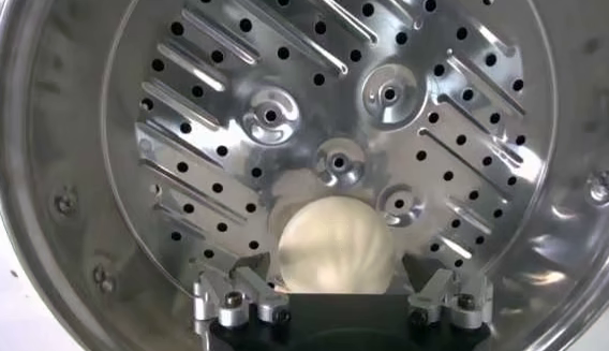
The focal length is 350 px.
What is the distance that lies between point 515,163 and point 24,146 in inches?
10.39

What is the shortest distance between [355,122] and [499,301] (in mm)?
150

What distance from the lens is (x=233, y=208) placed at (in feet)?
0.759

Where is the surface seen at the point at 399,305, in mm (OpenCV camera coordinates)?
(43, 59, 156)

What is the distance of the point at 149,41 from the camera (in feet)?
0.637

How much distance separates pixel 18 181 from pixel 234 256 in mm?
128

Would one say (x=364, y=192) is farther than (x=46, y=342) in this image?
No

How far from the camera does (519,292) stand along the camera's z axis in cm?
21.5

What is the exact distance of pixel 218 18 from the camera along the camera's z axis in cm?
19.3

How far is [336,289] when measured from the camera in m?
0.225

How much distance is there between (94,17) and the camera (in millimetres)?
165

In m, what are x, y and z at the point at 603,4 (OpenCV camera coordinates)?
(0.133, -0.076, 0.149)

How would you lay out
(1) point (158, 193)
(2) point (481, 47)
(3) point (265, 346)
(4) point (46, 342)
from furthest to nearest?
1. (4) point (46, 342)
2. (1) point (158, 193)
3. (2) point (481, 47)
4. (3) point (265, 346)

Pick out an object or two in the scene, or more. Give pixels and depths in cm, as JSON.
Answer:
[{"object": "baozi", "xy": [337, 242], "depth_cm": 23.0}, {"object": "perforated floor", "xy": [339, 87], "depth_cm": 20.7}]

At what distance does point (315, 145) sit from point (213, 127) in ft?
0.204

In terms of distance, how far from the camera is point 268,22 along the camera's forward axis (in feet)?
0.635

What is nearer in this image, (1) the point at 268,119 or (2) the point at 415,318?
(2) the point at 415,318

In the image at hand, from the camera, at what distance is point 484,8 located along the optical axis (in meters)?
0.194
